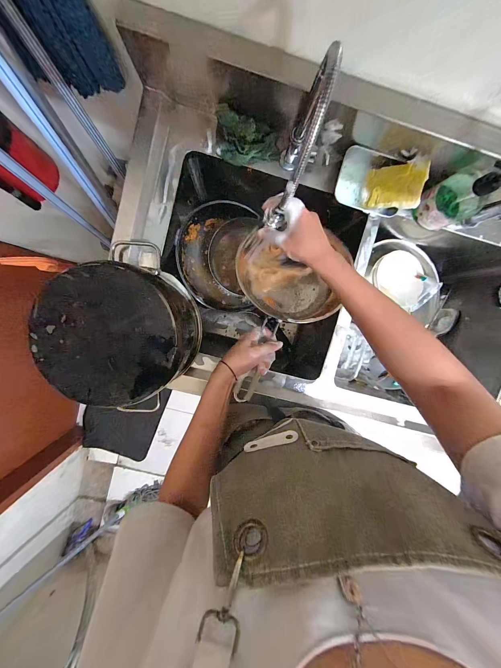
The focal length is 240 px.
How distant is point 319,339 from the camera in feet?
2.604

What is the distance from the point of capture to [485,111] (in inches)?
14.79

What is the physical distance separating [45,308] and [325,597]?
1.490ft

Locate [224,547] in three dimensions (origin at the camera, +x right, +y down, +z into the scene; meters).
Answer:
(-0.020, 0.168, 0.188)

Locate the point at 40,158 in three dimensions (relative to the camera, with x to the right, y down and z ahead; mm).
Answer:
(-465, -388, 531)

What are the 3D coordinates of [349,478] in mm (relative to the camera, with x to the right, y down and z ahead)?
(92, 135, 223)

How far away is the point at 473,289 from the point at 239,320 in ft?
2.321

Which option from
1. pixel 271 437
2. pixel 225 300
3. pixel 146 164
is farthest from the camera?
pixel 225 300

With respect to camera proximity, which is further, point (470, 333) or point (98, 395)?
point (470, 333)

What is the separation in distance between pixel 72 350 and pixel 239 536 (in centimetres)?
34.8

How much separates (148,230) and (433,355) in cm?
53.1

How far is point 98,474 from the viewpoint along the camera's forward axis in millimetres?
1356

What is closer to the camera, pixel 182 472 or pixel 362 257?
pixel 182 472

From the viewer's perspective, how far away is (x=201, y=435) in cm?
36.6

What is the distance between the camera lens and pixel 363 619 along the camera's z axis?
14.8 centimetres

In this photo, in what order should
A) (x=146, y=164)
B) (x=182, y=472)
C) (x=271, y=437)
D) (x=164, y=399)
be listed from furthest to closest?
1. (x=164, y=399)
2. (x=146, y=164)
3. (x=182, y=472)
4. (x=271, y=437)

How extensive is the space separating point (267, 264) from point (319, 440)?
1.376ft

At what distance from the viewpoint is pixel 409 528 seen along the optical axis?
0.584ft

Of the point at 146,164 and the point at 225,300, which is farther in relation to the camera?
the point at 225,300

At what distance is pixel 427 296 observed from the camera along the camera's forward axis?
0.643 m

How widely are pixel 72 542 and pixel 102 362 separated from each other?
163.3 cm

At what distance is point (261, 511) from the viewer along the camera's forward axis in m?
0.204

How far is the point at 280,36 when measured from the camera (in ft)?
1.170
